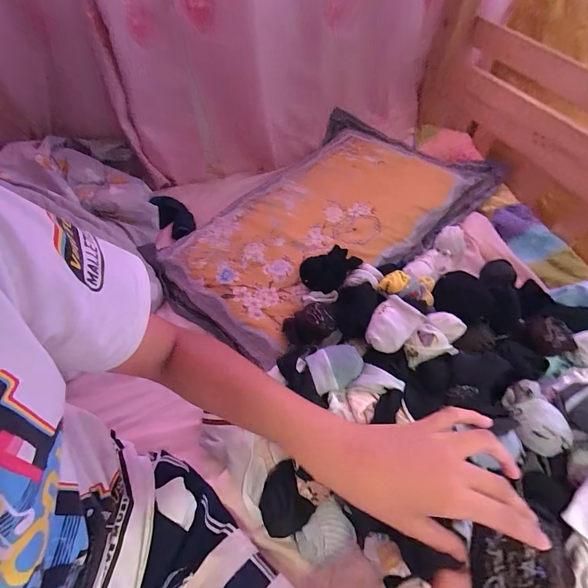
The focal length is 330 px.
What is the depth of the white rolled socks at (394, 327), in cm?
52.4
